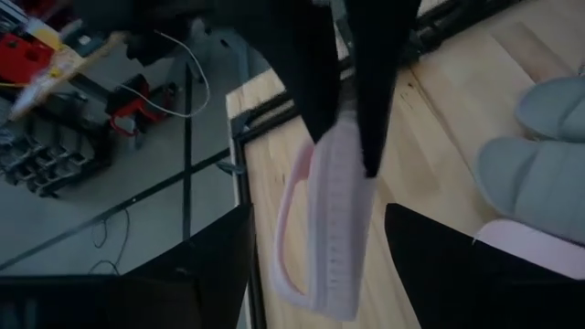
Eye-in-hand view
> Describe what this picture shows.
A dark gripper holds a light pink slide sandal above a light wooden surface, with grey footwear and another pink item at the right and some blurry equipment on a grey floor at the left.
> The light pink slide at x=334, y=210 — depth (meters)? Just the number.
0.109
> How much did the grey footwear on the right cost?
I can't tell its price from the photo.
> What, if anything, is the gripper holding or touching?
The gripper is holding a light pink slide sandal.
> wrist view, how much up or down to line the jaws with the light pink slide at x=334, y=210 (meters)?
0.003 up
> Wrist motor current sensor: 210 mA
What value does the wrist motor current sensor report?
The wrist motor current sensor reports 210 mA.
